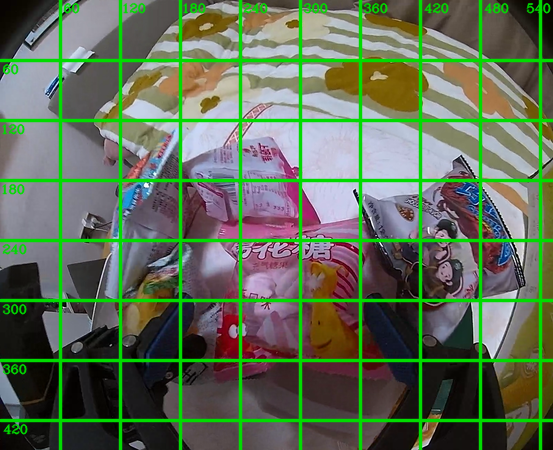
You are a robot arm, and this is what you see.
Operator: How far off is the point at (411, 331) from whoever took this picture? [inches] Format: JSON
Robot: {"result_in": 2.7}
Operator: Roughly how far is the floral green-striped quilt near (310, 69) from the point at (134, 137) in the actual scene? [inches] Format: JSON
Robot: {"result_in": 20.5}
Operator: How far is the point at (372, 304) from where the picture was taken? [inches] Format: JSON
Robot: {"result_in": 3.7}
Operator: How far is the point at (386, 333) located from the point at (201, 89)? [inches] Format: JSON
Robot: {"result_in": 27.1}
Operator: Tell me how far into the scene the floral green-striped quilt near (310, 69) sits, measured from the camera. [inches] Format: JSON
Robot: {"result_in": 17.0}
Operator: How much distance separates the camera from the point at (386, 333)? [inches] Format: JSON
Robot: {"result_in": 3.1}
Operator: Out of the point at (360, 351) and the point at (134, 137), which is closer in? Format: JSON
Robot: {"result": "point at (360, 351)"}
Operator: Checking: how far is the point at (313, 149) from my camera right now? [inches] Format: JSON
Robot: {"result_in": 8.5}
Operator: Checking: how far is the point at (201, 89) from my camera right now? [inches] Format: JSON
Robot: {"result_in": 19.4}
